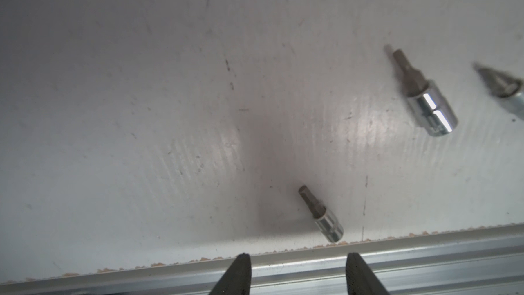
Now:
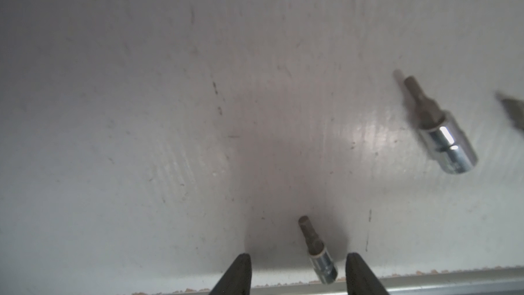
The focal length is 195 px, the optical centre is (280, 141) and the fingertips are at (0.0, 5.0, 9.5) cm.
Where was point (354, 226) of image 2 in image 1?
[352, 191]
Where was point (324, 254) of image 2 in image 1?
[327, 215]
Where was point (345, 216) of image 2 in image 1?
[345, 182]
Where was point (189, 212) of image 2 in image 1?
[204, 183]
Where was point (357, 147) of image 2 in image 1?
[354, 117]
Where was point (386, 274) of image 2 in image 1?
[382, 237]
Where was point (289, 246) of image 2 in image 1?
[295, 212]
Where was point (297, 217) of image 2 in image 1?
[299, 186]
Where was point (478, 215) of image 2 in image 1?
[463, 177]
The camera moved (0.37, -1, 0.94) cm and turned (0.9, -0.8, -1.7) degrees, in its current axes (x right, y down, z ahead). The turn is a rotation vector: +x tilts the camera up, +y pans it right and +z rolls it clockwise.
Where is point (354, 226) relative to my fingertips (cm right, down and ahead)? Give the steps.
Match in image 1: (352, 191)
Lens distortion: small
With the camera's turn undone = (352, 191) rotated by (-0.9, 0.8, 1.7) degrees = (354, 197)
Parallax in y = 197 - 226 = -29 px
Pixels from centre = 197 - 141 = 56 px
Depth = (focal length * move down - pixels from centre * move ahead) / parallax = (195 * (-1) - 56 * 0.94) / (-29) = (-195 - 52.64) / (-29) = -247.64 / (-29) = 8.5 cm
Right of the camera ~ 3.2 cm
Down from the camera ~ 3.4 cm
From the fingertips = (right, down, depth) - fingertips = (3.2, 3.4, 8.5) - (0.0, 5.0, 9.5) = (3.2, -1.6, -1.0) cm
Between the fingers? no
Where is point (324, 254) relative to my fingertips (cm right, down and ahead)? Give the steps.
Match in image 1: (327, 215)
Lens distortion: small
With the camera's turn undone = (327, 215) rotated by (-0.9, 0.8, 1.7) degrees = (328, 220)
Parallax in y = 220 - 254 = -34 px
Pixels from centre = 220 - 141 = 79 px
Depth = (focal length * move down - pixels from centre * move ahead) / parallax = (195 * (-1) - 79 * 0.94) / (-34) = (-195 - 74.26) / (-34) = -269.26 / (-34) = 7.9 cm
Right of the camera ~ 1.8 cm
Down from the camera ~ 4.2 cm
From the fingertips = (right, down, depth) - fingertips = (1.8, 4.2, 7.9) - (0.0, 5.0, 9.5) = (1.8, -0.8, -1.6) cm
Between the fingers? maybe
